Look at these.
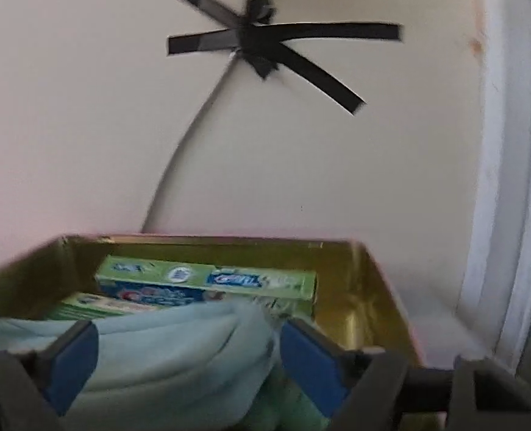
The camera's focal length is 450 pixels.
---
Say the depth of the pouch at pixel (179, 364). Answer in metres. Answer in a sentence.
In this image, the depth of the pouch at pixel (179, 364) is roughly 0.149 meters.
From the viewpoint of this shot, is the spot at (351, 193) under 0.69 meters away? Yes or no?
Yes
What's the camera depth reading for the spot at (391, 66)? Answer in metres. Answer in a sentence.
The spot at (391, 66) is at a depth of 0.401 meters.
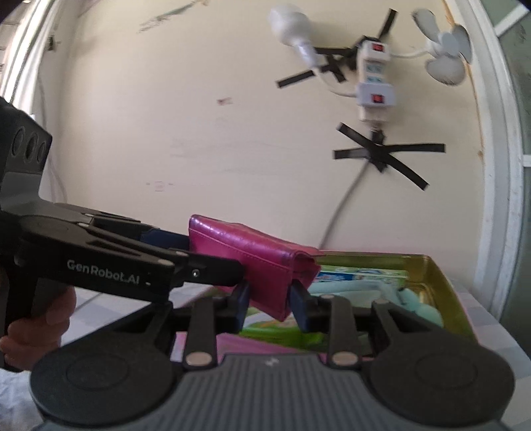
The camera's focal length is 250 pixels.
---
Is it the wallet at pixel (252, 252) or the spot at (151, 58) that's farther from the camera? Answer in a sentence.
Comparing the wallet at pixel (252, 252) with the spot at (151, 58), the object at greater depth is the spot at (151, 58).
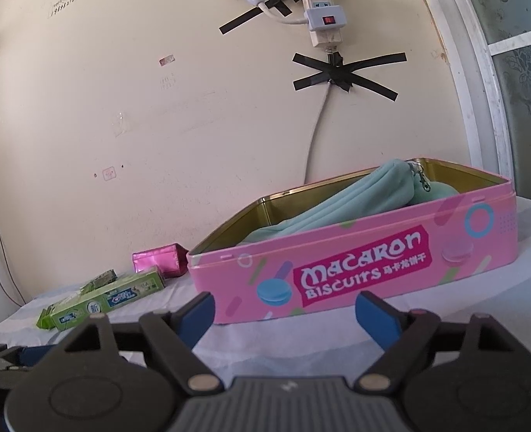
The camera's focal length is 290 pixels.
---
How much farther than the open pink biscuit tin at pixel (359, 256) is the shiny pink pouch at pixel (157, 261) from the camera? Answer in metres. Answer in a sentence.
The extra depth of the shiny pink pouch at pixel (157, 261) over the open pink biscuit tin at pixel (359, 256) is 0.235 meters.
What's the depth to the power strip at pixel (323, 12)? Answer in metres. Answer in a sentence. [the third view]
Seen from the camera, the power strip at pixel (323, 12) lies at a depth of 0.379 meters.
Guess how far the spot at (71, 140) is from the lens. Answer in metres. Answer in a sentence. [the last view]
The picture puts the spot at (71, 140) at a depth of 0.520 meters.
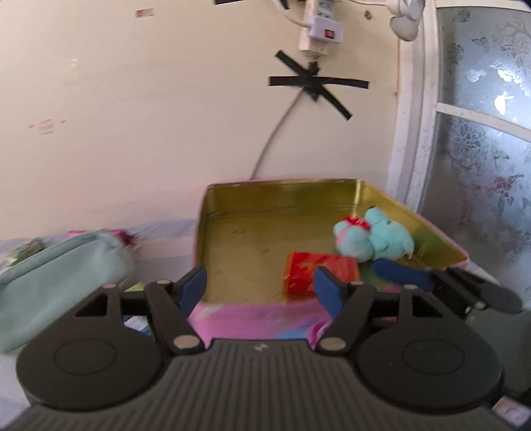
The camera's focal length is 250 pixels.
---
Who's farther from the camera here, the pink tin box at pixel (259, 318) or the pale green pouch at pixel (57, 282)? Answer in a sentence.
Between the pink tin box at pixel (259, 318) and the pale green pouch at pixel (57, 282), the greater distance from the camera belongs to the pale green pouch.
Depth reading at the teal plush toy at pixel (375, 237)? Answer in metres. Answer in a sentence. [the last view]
The range from the camera to the teal plush toy at pixel (375, 237) is 0.284 meters.
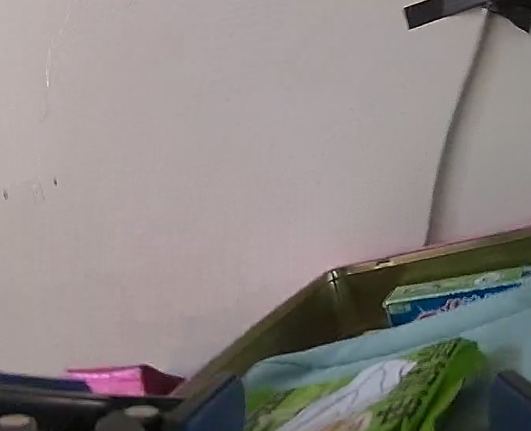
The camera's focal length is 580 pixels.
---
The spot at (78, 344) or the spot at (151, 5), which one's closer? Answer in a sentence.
Depth-wise, of the spot at (151, 5) and the spot at (78, 344), the nearer is the spot at (151, 5).
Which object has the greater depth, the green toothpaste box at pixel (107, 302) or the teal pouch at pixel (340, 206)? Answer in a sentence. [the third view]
Seen from the camera, of the green toothpaste box at pixel (107, 302) and the teal pouch at pixel (340, 206) the further one is the green toothpaste box.
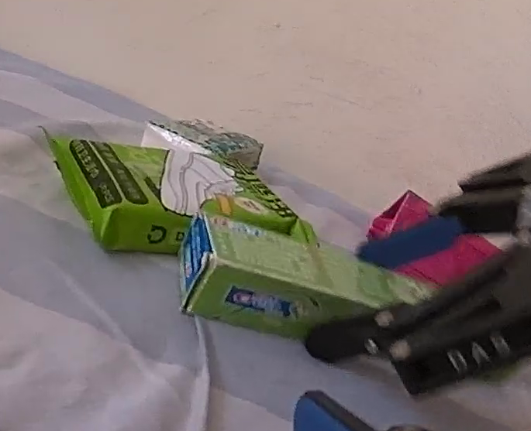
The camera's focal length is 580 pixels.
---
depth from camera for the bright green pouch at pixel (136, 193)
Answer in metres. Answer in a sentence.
In this image, the depth of the bright green pouch at pixel (136, 193) is roughly 0.245 meters.
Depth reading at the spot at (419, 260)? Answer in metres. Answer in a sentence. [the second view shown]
The range from the camera to the spot at (419, 260) is 0.365 meters.
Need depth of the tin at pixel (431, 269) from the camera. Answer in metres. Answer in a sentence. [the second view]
Looking through the camera, the tin at pixel (431, 269) is about 0.341 meters away.
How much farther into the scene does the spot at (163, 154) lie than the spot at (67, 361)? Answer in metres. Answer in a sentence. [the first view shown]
With the spot at (67, 361) set to zero depth, the spot at (163, 154) sits at 0.312 meters.
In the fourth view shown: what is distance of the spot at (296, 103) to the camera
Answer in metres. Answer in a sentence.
The distance from the camera to the spot at (296, 103) is 0.415 meters.
